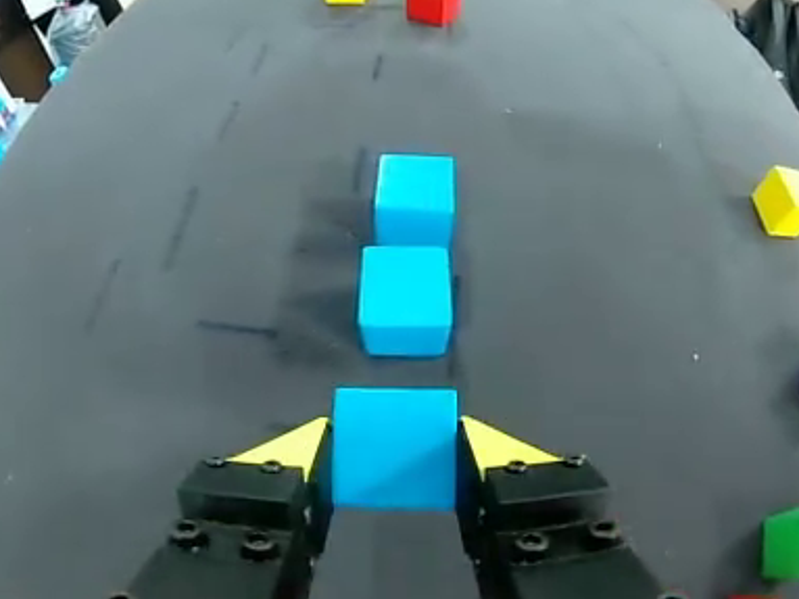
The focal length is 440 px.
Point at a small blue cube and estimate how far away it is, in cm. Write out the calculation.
Pixel: (418, 184)
Edge pixels: (374, 201), (453, 201)
Apparent size = 453 - 374 = 79 px
Actual size ≈ 3.0 cm
Depth = focal length * actual size / apparent size = 440 * 3.0 / 79 = 16.7 cm
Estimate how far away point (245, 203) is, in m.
0.20
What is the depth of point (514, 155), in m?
0.22
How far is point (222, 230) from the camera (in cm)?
19.7
